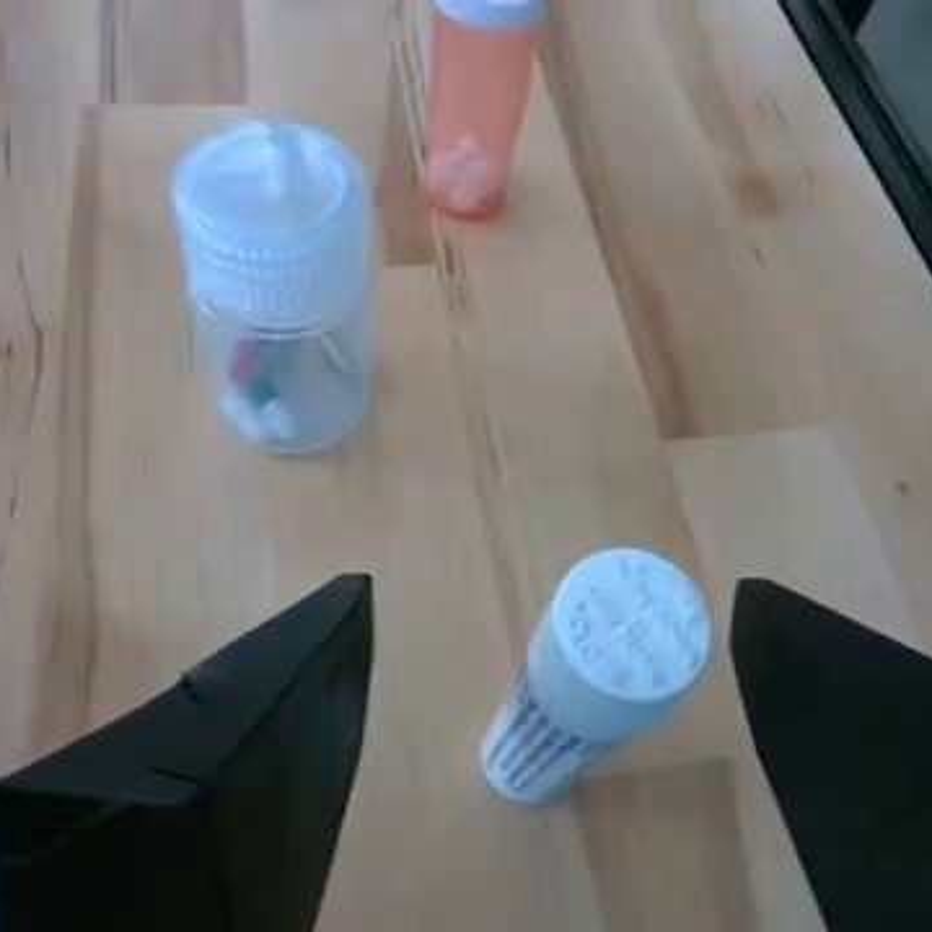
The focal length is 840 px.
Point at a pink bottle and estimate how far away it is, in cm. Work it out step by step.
Pixel: (475, 104)
Endpoints: (428, 106), (521, 112)
Span in the image = sqrt((521 - 428)**2 + (112 - 106)**2) = 93 px
Real span ~ 2.2 cm
Distance from the camera = focal length * real span / span in the image = 840 * 2.2 / 93 = 19.9 cm
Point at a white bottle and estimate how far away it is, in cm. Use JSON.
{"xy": [596, 679], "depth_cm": 9.0}
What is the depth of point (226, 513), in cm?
17.2
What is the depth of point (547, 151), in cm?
23.9
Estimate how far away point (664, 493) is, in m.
0.187
